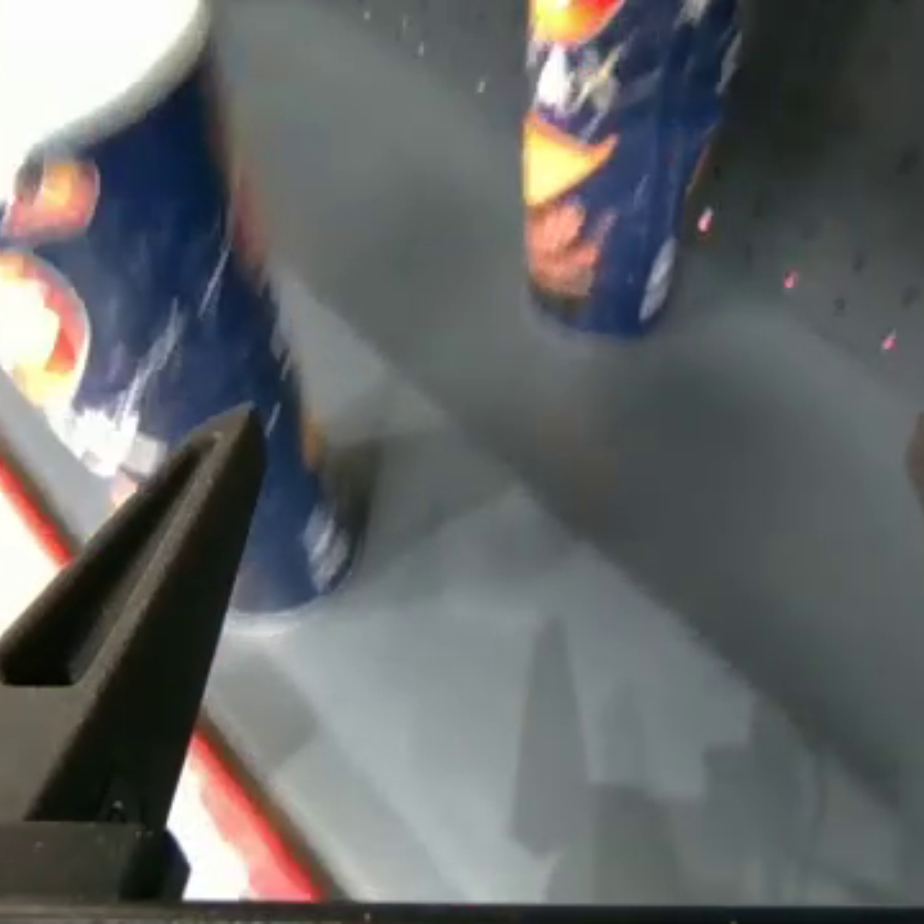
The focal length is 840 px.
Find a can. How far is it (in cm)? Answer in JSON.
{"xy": [630, 60], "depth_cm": 27.0}
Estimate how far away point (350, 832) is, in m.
0.267
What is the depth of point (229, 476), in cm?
10.8
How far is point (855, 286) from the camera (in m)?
0.352
